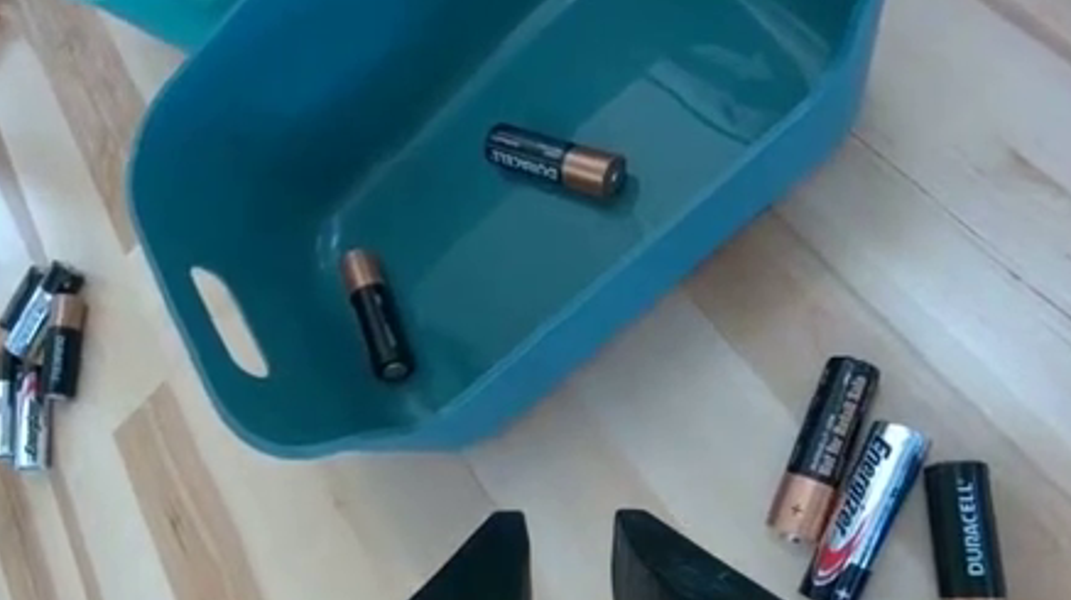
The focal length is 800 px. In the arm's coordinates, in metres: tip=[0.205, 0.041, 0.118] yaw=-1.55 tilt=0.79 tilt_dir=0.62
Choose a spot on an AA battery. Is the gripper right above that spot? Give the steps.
AA battery: at (964, 540)
Where the gripper would land: (760, 590)
Gap right in the picture ≈ 0.049 m
Gap up in the picture ≈ 0.010 m
Picture right, in the arm's axes = (cos(yaw), sin(yaw)) = (cos(-1.55), sin(-1.55)) = (0.021, -1.000)
Picture up, in the arm's axes = (-sin(yaw), cos(yaw)) = (1.000, 0.021)
Move = gap right × picture right + gap up × picture up = 0.049 × (0.021, -1.000) + 0.010 × (1.000, 0.021) = (0.011, -0.049) m
New position = tip + move = (0.205, 0.041) + (0.011, -0.049) = (0.216, -0.008) m
Distance to move = √(0.011² + (-0.049)²) = 0.050 m
Lined up (within 0.02 m)? 0.050 ≥ 0.02, so no
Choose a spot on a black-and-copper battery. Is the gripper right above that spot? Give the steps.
Black-and-copper battery: at (851, 378)
Where the gripper would land: (760, 590)
Gap right in the picture ≈ 0.029 m
Gap up in the picture ≈ 0.052 m
Picture right, in the arm's axes = (cos(yaw), sin(yaw)) = (cos(-1.55), sin(-1.55)) = (0.021, -1.000)
Picture up, in the arm's axes = (-sin(yaw), cos(yaw)) = (1.000, 0.021)
Move = gap right × picture right + gap up × picture up = 0.029 × (0.021, -1.000) + 0.052 × (1.000, 0.021) = (0.053, -0.028) m
New position = tip + move = (0.205, 0.041) + (0.053, -0.028) = (0.258, 0.013) m
Distance to move = √(0.053² + (-0.028)²) = 0.060 m
Lined up (within 0.02 m)? 0.060 ≥ 0.02, so no
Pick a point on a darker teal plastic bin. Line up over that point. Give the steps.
Darker teal plastic bin: at (687, 64)
Where the gripper would land: (760, 590)
Gap right in the picture ≈ -0.008 m
Gap up in the picture ≈ 0.164 m
Picture right, in the arm's axes = (cos(yaw), sin(yaw)) = (cos(-1.55), sin(-1.55)) = (0.021, -1.000)
Picture up, in the arm's axes = (-sin(yaw), cos(yaw)) = (1.000, 0.021)
Move = gap right × picture right + gap up × picture up = -0.008 × (0.021, -1.000) + 0.164 × (1.000, 0.021) = (0.164, 0.011) m
New position = tip + move = (0.205, 0.041) + (0.164, 0.011) = (0.369, 0.052) m
Distance to move = √(0.164² + 0.011²) = 0.164 m
Already lined up (within 0.02 m)? 0.164 ≥ 0.02, so no
